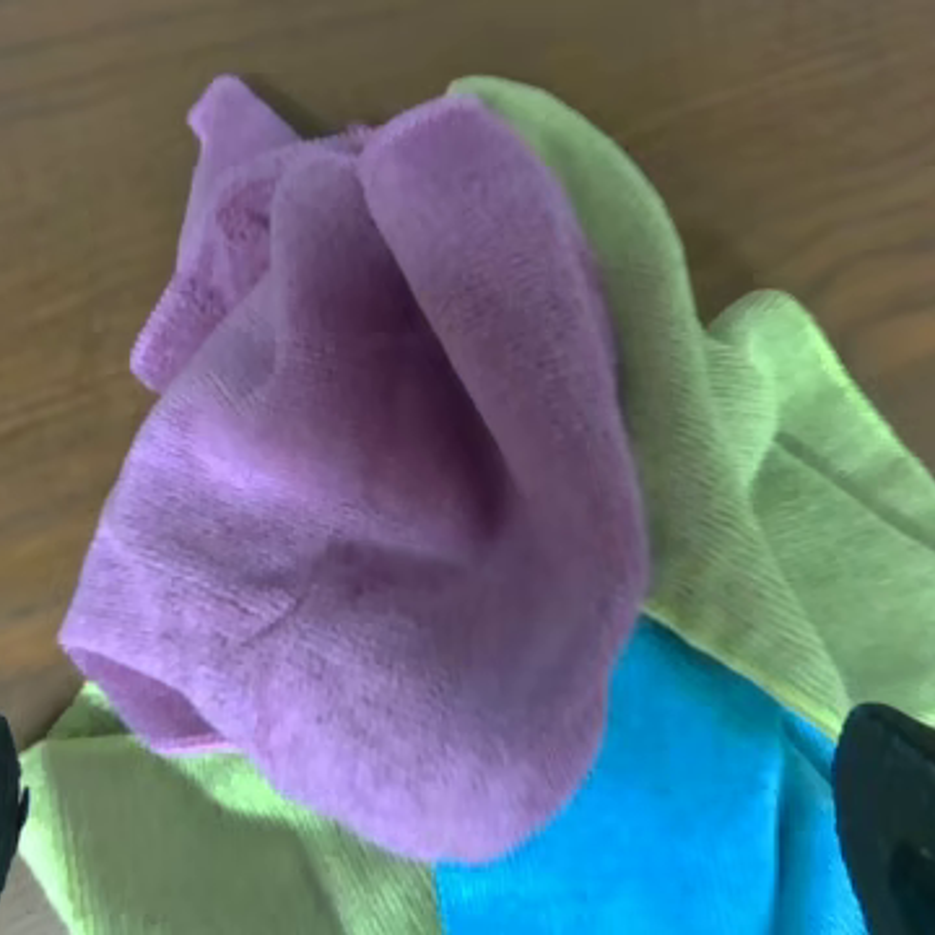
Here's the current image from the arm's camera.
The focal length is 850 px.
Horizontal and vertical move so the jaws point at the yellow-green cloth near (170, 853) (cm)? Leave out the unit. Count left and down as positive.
[+6.8, +12.3]
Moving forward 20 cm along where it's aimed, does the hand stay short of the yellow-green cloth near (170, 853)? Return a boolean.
False
